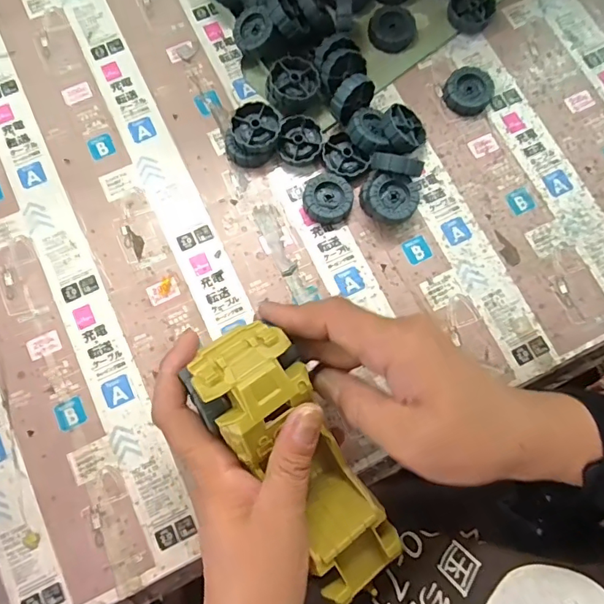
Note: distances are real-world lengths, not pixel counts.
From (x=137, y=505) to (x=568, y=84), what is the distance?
0.478 m

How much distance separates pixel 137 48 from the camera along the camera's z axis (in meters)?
0.400

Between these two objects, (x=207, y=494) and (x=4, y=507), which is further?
(x=4, y=507)

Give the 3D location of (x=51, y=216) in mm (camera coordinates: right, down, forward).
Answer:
(-199, -68, 369)

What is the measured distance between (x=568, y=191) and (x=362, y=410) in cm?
27.3

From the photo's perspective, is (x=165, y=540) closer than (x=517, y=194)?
Yes

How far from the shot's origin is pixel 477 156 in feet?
1.294

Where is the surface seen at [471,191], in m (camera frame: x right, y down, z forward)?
(0.138, -0.090, 0.387)

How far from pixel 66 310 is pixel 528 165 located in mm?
385

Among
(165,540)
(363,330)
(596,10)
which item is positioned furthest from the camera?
(596,10)

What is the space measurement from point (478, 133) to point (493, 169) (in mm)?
34

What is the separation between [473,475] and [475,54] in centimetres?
35.6

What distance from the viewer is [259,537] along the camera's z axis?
0.770ft

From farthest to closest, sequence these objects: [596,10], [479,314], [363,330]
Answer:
1. [596,10]
2. [479,314]
3. [363,330]

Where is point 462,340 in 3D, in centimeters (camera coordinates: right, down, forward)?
(12.0, 2.8, 36.1)

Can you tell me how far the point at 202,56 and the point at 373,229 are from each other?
213mm

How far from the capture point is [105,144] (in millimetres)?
384

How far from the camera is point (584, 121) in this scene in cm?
39.8

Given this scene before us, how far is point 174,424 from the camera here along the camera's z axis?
26.0cm

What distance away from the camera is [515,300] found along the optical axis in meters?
0.369

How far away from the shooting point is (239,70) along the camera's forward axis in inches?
15.69

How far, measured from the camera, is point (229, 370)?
241 millimetres

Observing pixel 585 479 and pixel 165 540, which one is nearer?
pixel 585 479
